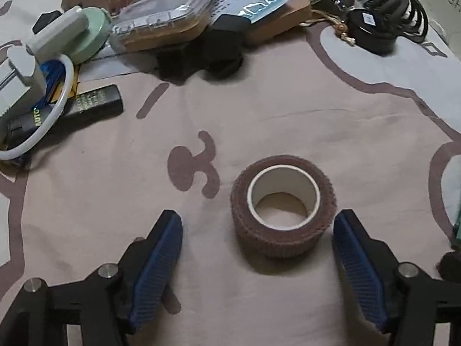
What's the grasp width for the brown tape roll at (292,175), in millimeters?
Answer: 42 mm
